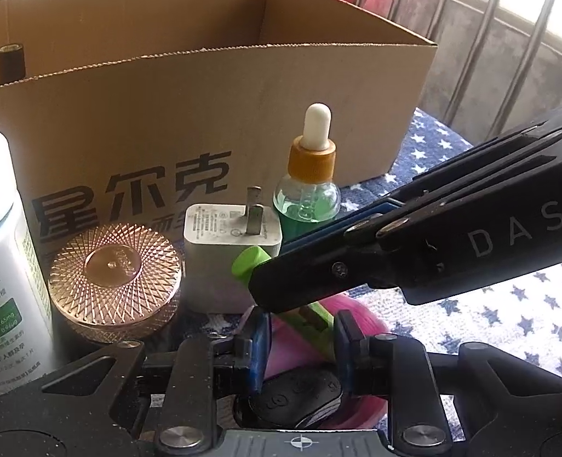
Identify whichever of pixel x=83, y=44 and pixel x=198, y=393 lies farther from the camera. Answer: Pixel x=83, y=44
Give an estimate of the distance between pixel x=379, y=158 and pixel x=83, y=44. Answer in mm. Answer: Approximately 251 mm
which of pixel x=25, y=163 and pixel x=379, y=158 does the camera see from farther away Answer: Pixel x=379, y=158
